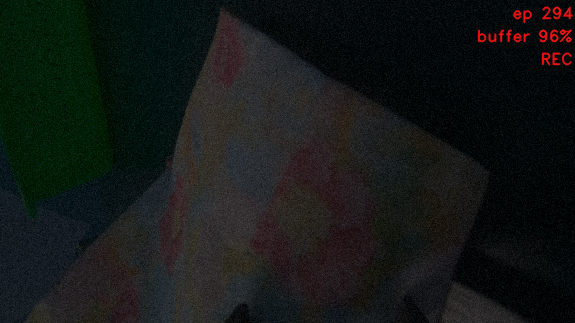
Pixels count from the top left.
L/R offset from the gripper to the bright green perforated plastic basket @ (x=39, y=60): 29.4 cm to the left
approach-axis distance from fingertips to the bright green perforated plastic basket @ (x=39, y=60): 24.7 cm
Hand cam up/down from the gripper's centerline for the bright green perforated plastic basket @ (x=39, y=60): Up
